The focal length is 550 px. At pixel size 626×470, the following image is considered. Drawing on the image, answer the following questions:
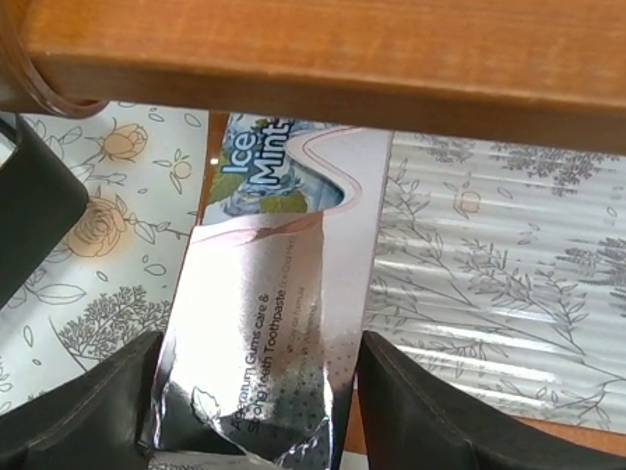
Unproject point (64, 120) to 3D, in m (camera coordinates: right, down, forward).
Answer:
(-0.110, -0.051, 0.238)

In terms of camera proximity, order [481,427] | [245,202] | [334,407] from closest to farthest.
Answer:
[481,427] < [334,407] < [245,202]

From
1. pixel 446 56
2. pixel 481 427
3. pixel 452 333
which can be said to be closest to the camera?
pixel 446 56

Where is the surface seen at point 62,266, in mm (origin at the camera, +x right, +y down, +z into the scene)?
(-103, 13, 216)

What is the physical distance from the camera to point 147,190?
227 mm

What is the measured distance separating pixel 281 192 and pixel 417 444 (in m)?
0.079

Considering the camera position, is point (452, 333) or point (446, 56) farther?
point (452, 333)

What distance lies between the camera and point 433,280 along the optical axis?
212 mm

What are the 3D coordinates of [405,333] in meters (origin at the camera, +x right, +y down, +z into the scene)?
(0.034, 0.037, 0.205)

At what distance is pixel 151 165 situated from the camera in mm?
230

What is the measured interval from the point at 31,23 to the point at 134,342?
0.090 meters

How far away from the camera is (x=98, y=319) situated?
20.9cm

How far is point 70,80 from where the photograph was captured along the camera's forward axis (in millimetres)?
61

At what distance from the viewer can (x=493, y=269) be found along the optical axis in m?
0.214

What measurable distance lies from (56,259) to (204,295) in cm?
11.3

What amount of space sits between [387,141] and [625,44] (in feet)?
0.339

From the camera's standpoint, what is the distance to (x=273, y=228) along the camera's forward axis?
0.145m

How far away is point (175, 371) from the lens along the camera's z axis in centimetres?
12.5

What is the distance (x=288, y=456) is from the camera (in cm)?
11.8

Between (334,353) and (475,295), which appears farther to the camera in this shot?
(475,295)

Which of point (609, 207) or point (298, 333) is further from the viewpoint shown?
point (609, 207)

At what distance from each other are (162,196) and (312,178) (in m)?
0.096
